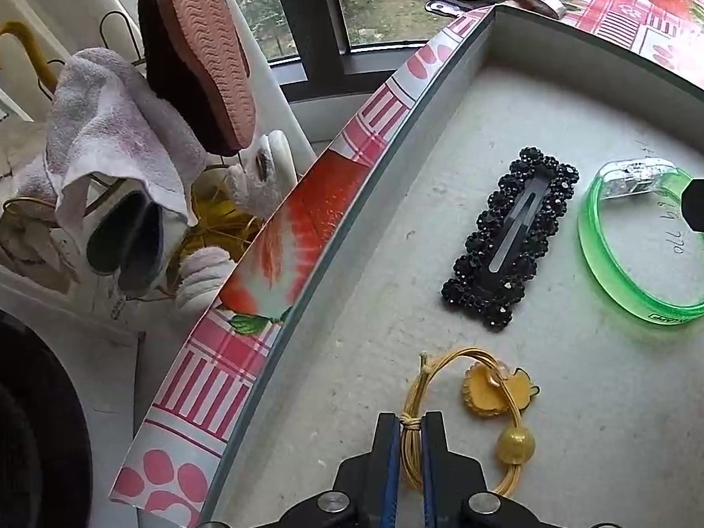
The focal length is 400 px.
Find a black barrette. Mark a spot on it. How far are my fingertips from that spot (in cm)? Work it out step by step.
Where the fingertips would meet: pixel (411, 426), depth ≈ 13.1 cm
Black barrette: pixel (517, 224), depth ≈ 15.0 cm
Ahead = object depth − fingertip depth = 15.0 − 13.1 = 1.9 cm
Right of the fingertips ≈ 4.2 cm
Down from the fingertips ≈ -7.4 cm
Total distance = √(ahead² + right² + down²) = √(1.9² + 4.2² + (-7.4)²) = 8.7 cm
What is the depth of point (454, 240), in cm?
15.9
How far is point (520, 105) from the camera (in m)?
0.176
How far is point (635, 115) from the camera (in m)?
0.171
